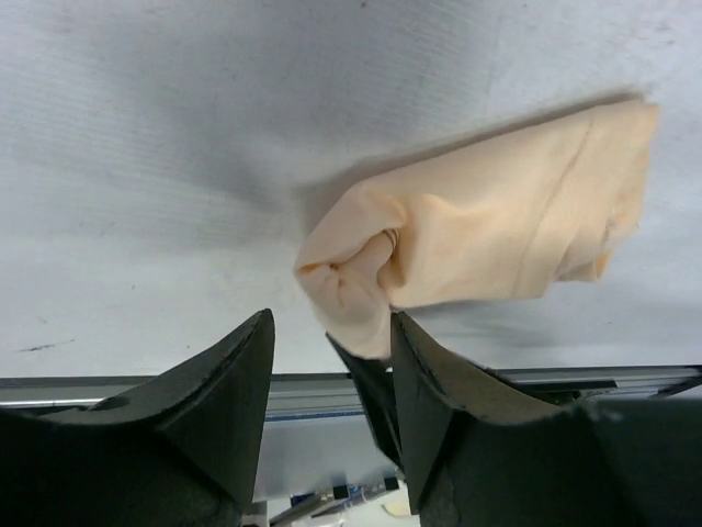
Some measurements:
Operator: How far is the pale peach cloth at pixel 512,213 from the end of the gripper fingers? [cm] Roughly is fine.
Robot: ~9 cm
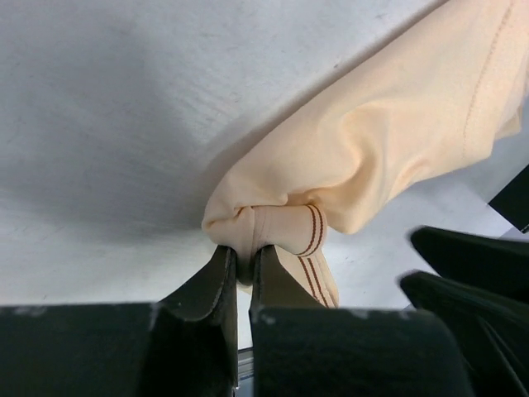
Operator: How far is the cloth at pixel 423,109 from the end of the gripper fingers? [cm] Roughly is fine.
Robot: ~10 cm
